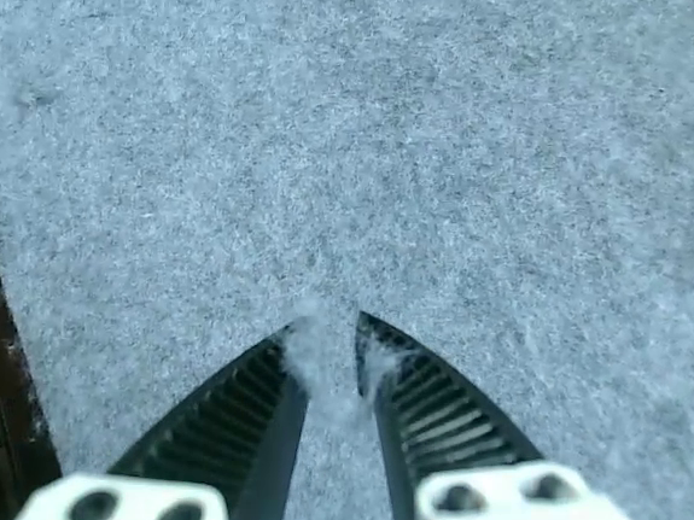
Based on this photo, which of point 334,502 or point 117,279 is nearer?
point 334,502

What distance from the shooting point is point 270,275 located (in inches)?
7.45

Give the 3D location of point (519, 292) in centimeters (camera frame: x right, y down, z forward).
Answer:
(5.5, 1.0, 17.7)

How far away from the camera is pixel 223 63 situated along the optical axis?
0.216m

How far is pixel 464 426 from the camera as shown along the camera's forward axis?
0.098 meters

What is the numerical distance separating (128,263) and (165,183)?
0.033m

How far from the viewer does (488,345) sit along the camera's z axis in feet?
0.570

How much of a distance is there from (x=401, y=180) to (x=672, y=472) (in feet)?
0.394

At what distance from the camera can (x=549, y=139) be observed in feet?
0.623

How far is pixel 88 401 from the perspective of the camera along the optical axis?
0.608 feet

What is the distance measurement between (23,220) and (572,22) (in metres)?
0.219

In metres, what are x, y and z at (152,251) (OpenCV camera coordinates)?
(-0.071, -0.003, 0.198)

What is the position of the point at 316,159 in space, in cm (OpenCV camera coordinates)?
(-1.1, -3.7, 19.9)

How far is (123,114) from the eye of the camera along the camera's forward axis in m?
0.215

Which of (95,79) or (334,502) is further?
(95,79)

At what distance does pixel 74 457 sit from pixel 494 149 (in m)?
0.176

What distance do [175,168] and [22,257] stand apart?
0.066 m

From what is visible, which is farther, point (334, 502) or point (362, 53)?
point (362, 53)

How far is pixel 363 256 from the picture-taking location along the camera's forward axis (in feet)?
0.614

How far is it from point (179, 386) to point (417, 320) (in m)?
0.082

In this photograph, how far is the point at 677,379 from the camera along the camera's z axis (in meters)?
0.164
